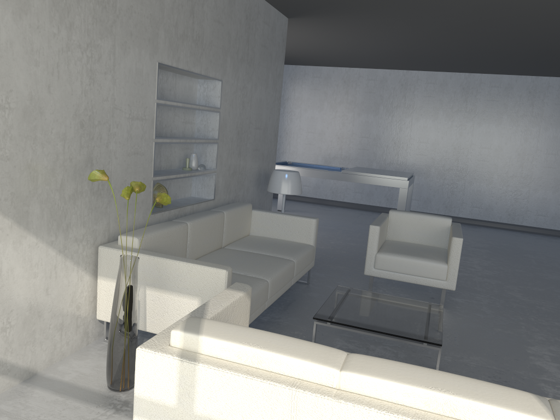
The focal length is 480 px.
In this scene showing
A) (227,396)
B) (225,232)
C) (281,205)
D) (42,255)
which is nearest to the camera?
(227,396)

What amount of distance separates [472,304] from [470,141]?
4.68 m

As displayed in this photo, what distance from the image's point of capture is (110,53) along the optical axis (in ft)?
8.70

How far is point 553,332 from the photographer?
12.0 feet

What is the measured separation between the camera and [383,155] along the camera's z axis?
859 centimetres

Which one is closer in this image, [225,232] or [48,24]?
[48,24]

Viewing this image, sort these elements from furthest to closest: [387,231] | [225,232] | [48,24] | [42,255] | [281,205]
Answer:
[281,205] → [387,231] → [225,232] → [42,255] → [48,24]

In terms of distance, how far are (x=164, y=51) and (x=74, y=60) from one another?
0.82m

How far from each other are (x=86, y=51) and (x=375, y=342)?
8.01ft

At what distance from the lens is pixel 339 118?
8.76 m

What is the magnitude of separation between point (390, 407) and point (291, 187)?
11.1 ft

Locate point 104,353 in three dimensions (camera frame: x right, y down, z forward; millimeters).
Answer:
(-986, 805, 2721)

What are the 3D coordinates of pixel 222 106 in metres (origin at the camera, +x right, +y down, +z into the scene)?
(-0.48, -0.85, 4.02)

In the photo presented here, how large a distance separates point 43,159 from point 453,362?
2.58 m

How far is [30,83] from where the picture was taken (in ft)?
7.15

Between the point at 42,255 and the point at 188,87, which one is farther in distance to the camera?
the point at 188,87

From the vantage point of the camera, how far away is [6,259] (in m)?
2.19

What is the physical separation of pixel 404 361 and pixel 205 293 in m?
1.32

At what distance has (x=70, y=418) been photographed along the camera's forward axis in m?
2.12

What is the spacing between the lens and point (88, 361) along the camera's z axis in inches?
103

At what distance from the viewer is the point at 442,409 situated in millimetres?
1332

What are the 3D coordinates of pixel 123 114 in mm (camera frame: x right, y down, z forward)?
(-911, -558, 2820)

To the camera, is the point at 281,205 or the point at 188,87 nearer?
the point at 188,87
